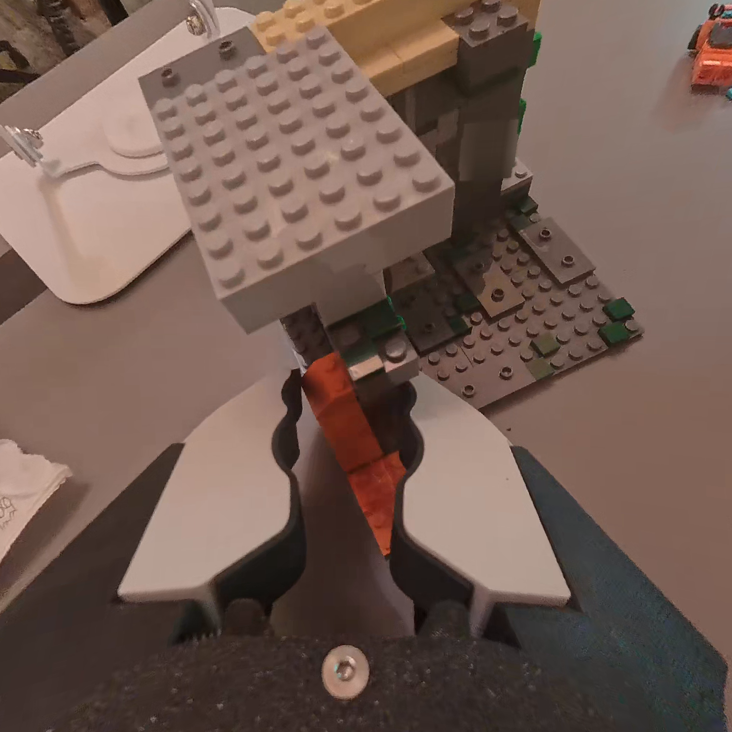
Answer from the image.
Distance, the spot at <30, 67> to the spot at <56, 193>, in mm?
approx 2346mm
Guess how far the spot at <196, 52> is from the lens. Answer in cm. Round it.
Maybe 11cm.
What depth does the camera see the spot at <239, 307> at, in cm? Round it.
8cm from the camera.
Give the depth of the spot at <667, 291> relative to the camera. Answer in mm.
168mm or so.
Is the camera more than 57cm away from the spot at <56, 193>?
No.
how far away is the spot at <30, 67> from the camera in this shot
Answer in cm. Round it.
Close to 180cm.
